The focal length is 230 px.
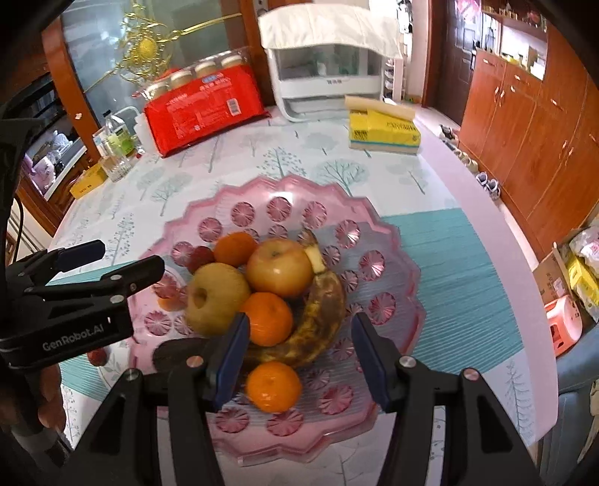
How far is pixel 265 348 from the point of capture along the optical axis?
0.18m

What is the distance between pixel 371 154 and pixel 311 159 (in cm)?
11.1

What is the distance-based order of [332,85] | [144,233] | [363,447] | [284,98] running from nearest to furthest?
[363,447], [144,233], [332,85], [284,98]

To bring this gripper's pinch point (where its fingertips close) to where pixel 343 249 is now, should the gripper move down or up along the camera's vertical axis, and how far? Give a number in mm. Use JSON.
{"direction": "up", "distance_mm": 44}

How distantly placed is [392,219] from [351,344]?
18.2 centimetres

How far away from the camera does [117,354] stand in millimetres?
216

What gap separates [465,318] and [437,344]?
5.0 centimetres

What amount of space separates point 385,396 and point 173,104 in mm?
617

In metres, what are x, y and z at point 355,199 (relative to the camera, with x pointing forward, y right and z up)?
(0.219, 0.055, 0.058)

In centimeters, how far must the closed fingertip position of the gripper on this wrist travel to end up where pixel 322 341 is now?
6.1

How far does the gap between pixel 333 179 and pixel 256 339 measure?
0.27m

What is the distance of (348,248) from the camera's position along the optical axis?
0.23m

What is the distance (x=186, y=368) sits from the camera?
7.1cm

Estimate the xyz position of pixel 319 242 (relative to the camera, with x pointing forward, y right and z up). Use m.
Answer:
(0.246, 0.021, 0.016)

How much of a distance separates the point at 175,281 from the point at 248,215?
0.374 feet

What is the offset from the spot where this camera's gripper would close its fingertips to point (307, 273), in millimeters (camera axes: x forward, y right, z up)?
(67, 5, 22)

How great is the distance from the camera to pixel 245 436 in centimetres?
12.4

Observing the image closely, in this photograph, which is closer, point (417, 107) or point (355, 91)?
point (355, 91)

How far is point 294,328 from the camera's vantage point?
0.19m

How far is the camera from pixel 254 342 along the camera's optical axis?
0.17m

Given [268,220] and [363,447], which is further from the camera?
[268,220]

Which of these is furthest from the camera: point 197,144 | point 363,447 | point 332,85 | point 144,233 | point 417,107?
point 417,107

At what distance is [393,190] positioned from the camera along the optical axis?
0.32 metres

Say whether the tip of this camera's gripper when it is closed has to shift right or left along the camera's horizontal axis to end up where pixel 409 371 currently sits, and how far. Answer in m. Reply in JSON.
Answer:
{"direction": "right", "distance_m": 0.039}

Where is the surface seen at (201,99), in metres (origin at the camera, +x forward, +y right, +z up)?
(0.408, -0.232, 0.374)

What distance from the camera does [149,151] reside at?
52.0cm
